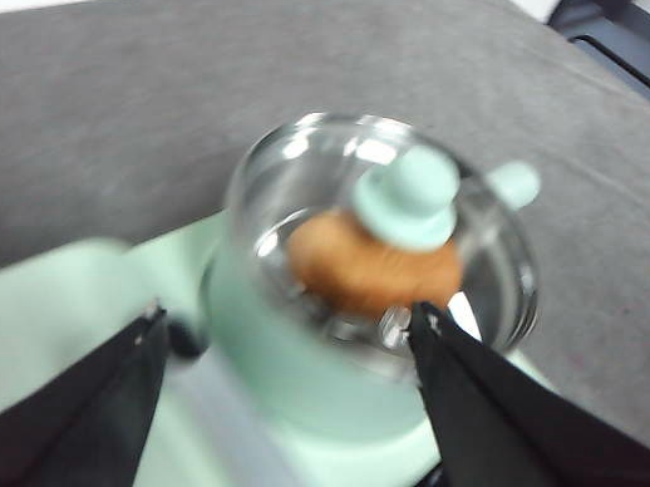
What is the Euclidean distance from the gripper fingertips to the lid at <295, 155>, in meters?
0.197 meters.
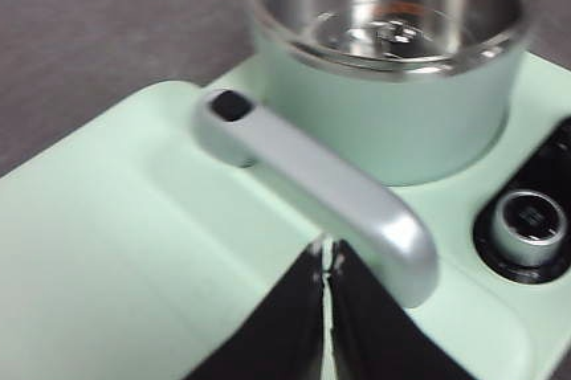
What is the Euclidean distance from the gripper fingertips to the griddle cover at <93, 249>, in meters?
0.195 meters.
